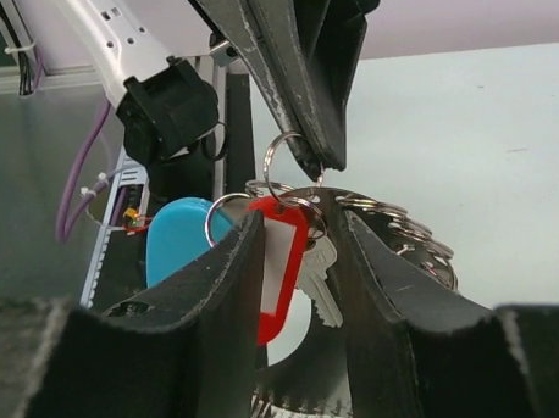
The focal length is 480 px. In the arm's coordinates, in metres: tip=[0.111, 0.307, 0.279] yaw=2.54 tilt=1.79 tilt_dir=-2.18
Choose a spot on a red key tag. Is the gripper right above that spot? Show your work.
Red key tag: at (286, 221)
Spot straight below the gripper: (299, 219)
Error right in the picture ≈ -0.004 m
Error up in the picture ≈ -0.004 m
Picture right, in the arm's axes = (cos(yaw), sin(yaw)) = (cos(2.54), sin(2.54)) = (-0.824, 0.566)
Picture up, in the arm's axes = (-sin(yaw), cos(yaw)) = (-0.566, -0.824)
Move = error right · picture right + error up · picture up = -0.004 · (-0.824, 0.566) + (-0.004) · (-0.566, -0.824) = (0.006, 0.001) m
Goal = tip + move = (0.111, 0.307) + (0.006, 0.001) = (0.117, 0.308) m
Distance to move = √(0.006² + 0.001²) = 0.006 m
Lined up (within 0.02 m)? 0.006 < 0.02, so yes
